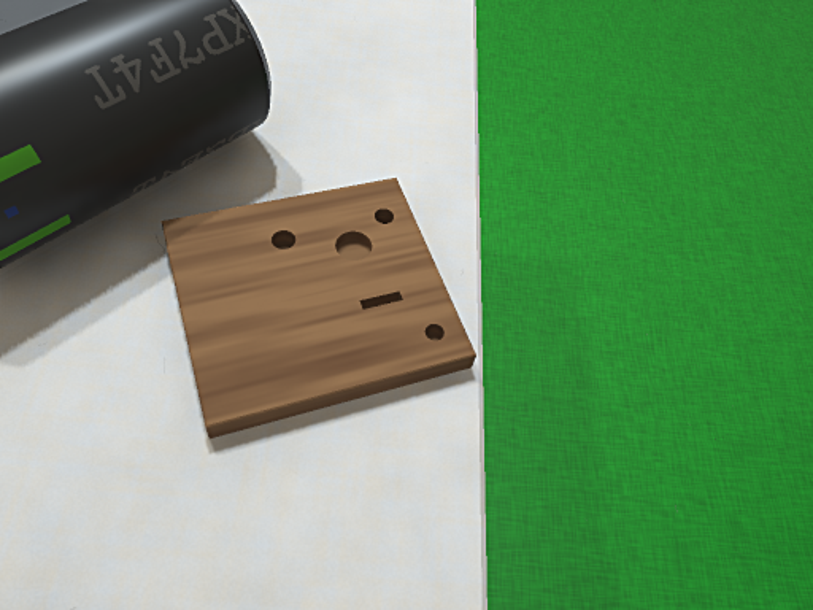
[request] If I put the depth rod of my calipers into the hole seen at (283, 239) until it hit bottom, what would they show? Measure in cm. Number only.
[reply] 0.7
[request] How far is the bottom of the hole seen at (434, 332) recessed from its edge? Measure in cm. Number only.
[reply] 0.6
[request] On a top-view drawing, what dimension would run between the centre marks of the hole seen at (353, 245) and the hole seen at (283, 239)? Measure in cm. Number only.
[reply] 2.6
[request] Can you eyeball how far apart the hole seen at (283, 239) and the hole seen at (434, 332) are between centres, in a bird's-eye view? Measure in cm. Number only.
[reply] 6.8
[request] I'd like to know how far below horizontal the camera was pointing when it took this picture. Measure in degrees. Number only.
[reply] 56
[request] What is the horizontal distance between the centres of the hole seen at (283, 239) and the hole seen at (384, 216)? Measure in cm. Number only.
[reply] 4.1
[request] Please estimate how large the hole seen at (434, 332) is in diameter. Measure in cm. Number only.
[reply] 0.7
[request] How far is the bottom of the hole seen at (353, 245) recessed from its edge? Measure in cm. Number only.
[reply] 0.5
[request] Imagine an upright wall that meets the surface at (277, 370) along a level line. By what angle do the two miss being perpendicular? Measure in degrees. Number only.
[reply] 0
